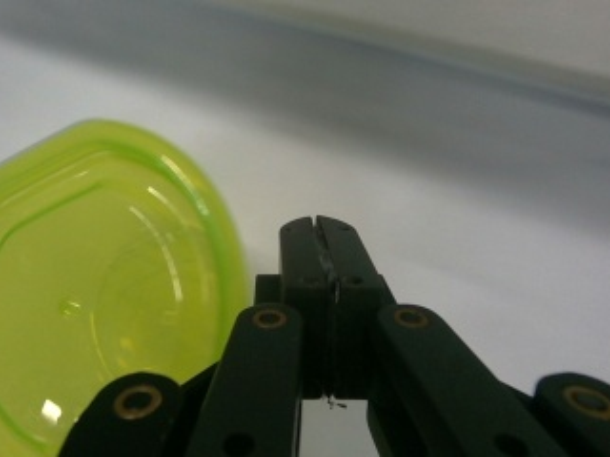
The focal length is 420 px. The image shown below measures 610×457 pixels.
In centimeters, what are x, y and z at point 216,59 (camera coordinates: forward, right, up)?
(19.0, -4.1, 7.8)

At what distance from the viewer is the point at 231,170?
0.578 feet

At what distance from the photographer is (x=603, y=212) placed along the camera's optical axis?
147mm

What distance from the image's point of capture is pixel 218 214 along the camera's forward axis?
0.171 meters

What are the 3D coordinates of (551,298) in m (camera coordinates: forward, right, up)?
(0.144, 0.083, -0.023)

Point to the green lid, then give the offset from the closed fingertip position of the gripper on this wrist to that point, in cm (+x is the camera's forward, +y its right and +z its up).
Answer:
(75, 307), offset (5.4, -9.8, -2.7)

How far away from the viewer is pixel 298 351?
0.211 ft

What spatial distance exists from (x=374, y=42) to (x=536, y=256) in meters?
0.105

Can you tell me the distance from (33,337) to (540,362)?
0.636 feet

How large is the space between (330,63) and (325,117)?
0.082ft

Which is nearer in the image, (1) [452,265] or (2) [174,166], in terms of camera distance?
(1) [452,265]

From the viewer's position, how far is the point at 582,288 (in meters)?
0.143

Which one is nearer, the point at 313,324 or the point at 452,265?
the point at 313,324

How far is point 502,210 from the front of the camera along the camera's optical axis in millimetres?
153

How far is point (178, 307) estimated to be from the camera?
16.3 centimetres

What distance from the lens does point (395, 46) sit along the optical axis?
17.2 cm

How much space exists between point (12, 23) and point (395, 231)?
23.8cm
